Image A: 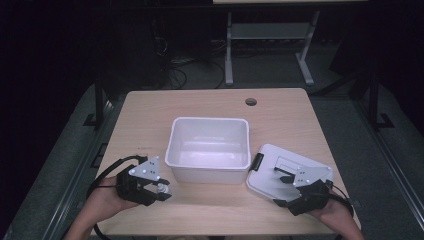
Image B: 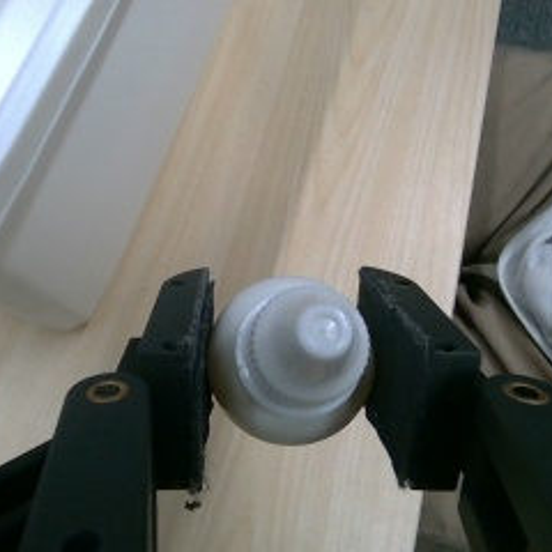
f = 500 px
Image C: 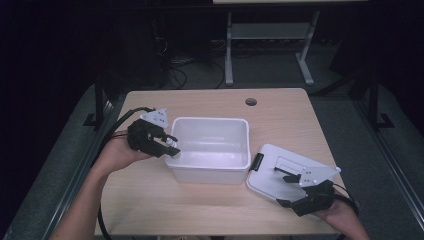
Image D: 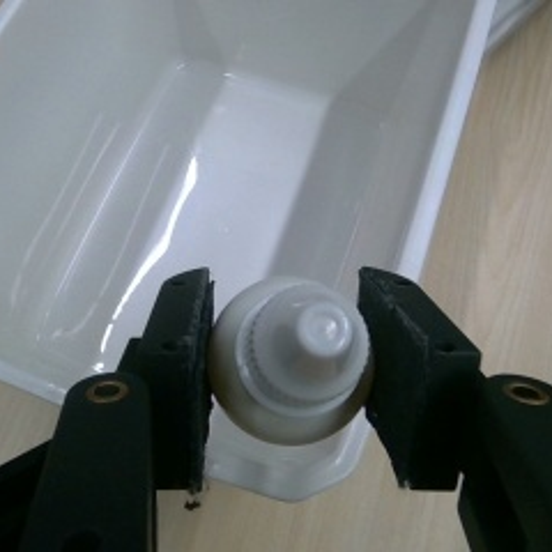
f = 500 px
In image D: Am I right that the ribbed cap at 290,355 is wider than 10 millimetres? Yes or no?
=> Yes
